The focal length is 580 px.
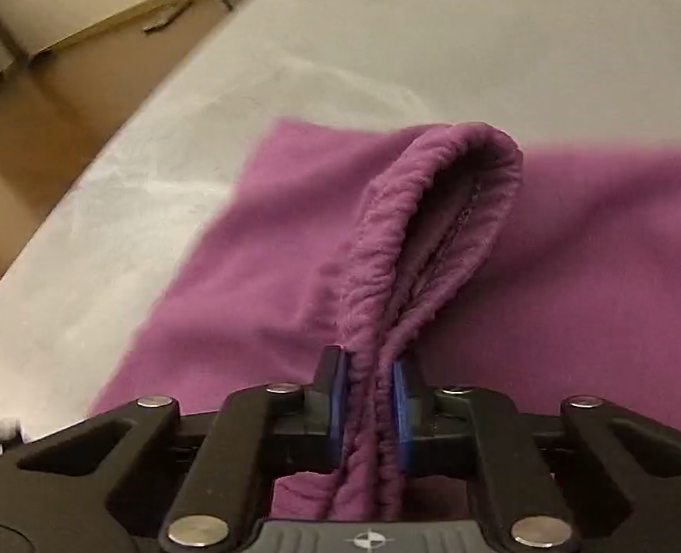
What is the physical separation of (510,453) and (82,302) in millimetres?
351

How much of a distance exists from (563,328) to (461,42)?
222mm

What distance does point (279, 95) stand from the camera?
401 mm

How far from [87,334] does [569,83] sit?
31.2cm

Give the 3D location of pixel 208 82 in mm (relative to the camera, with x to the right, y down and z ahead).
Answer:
(-120, -171, 489)

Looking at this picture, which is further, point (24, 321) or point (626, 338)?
point (24, 321)

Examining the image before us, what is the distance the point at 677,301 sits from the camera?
15.9cm

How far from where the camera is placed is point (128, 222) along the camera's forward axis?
399mm

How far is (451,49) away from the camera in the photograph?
32.6 cm

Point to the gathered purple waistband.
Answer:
(431, 210)

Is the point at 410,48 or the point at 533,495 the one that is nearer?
the point at 533,495

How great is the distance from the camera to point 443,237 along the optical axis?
0.479 feet

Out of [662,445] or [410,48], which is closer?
[662,445]

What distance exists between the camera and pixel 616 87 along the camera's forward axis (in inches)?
9.42

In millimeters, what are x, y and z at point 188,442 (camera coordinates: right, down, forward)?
(-23, 25, 84)

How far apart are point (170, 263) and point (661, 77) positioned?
28.5 cm

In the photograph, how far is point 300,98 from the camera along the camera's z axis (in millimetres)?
380

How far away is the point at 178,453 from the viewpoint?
8.3 cm
